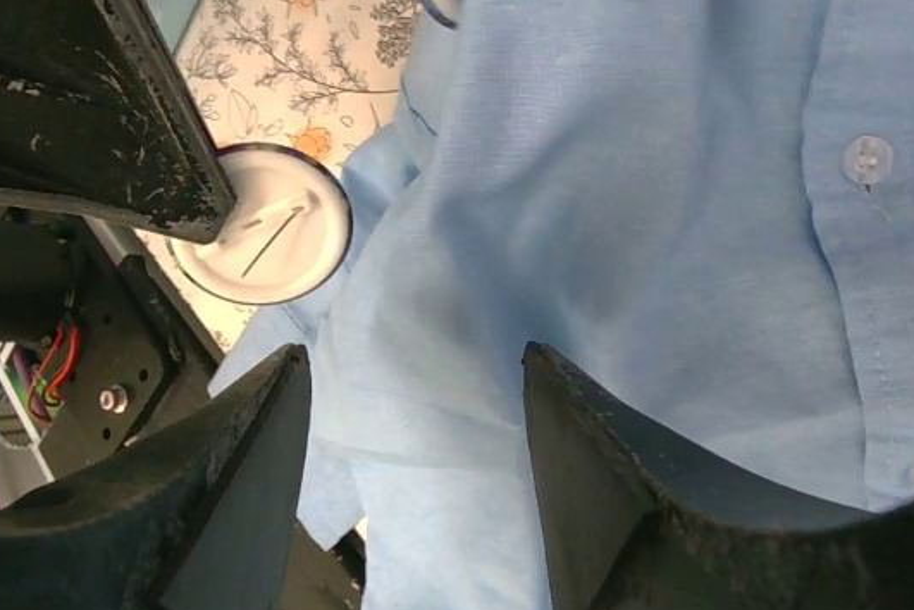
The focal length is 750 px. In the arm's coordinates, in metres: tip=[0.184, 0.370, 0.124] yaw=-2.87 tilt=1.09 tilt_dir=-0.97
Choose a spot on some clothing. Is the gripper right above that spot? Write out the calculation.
Clothing: pixel (742, 7)
Spot straight below the gripper: (451, 361)
Error right in the picture ≈ 0.057 m
Error up in the picture ≈ 0.080 m
Picture right, in the arm's axes = (cos(yaw), sin(yaw)) = (cos(-2.87), sin(-2.87)) = (-0.963, -0.268)
Picture up, in the arm's axes = (-sin(yaw), cos(yaw)) = (0.268, -0.963)
Move = error right × picture right + error up × picture up = 0.057 × (-0.963, -0.268) + 0.080 × (0.268, -0.963) = (-0.033, -0.092) m
Target = tip + move = (0.184, 0.370) + (-0.033, -0.092) = (0.151, 0.278) m
Distance to move = √((-0.033)² + (-0.092)²) = 0.098 m
Lined up (within 0.02 m)? 0.098 ≥ 0.02, so no
